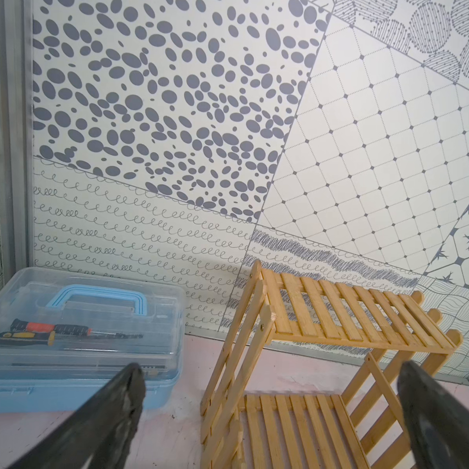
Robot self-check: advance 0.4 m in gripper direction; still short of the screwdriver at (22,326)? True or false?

False

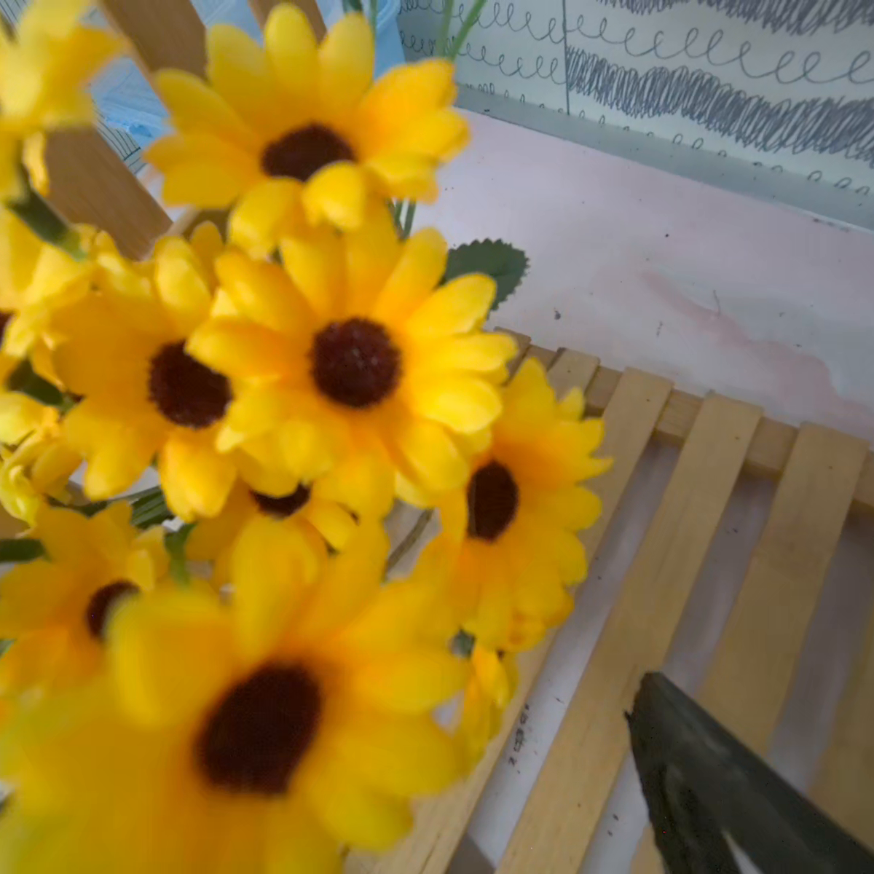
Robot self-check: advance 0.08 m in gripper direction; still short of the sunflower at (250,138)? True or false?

False

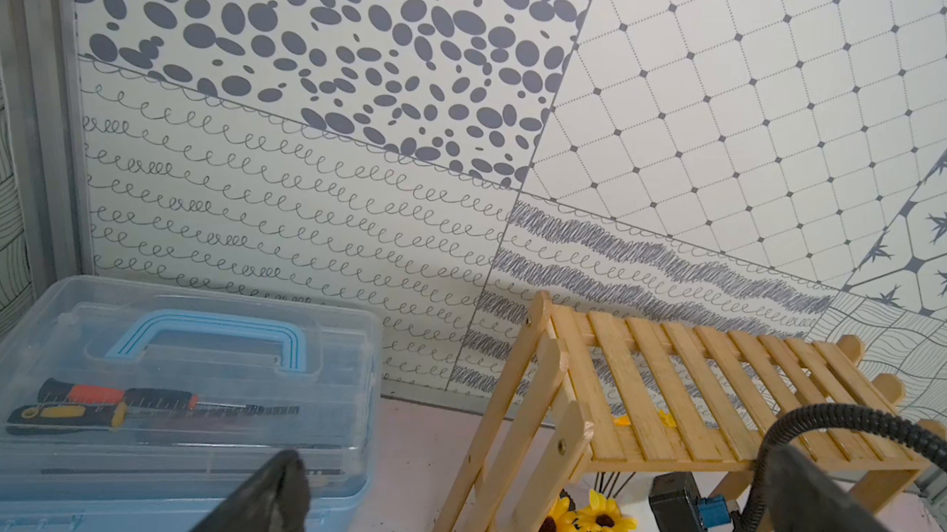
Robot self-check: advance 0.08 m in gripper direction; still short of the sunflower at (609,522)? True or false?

True

